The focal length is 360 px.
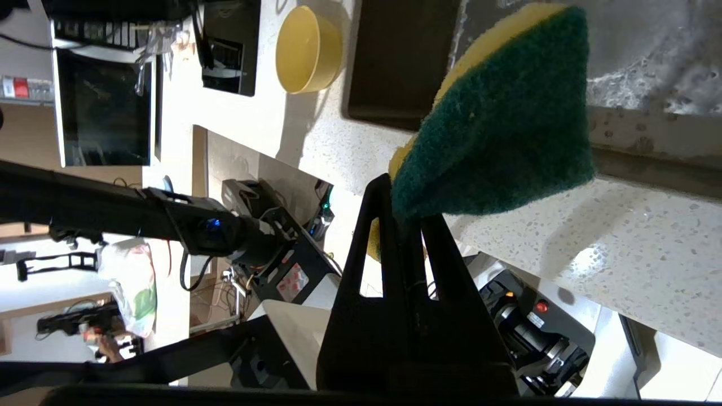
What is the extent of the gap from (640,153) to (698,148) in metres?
0.050

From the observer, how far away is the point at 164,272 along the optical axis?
141.4 centimetres

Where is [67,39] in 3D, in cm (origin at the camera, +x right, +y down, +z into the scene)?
(-80.0, -45.0, 97.3)

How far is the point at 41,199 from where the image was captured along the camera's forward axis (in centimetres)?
42.0

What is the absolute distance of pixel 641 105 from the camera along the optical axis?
419mm

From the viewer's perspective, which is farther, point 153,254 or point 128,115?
point 153,254

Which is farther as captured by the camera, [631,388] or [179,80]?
[179,80]

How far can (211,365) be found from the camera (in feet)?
1.040

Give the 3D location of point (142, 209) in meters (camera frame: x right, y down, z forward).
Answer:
(-0.310, 0.007, 0.509)

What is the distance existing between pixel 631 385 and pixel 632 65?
73.1cm

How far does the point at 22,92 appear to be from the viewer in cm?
112.7

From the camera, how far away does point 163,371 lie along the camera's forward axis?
290mm

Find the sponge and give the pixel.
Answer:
(496,124)

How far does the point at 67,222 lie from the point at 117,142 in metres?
0.930

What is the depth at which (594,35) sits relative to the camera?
45.0cm

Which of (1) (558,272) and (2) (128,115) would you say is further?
(2) (128,115)

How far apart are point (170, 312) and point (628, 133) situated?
5.008ft

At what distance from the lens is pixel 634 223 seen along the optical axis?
10.62 inches
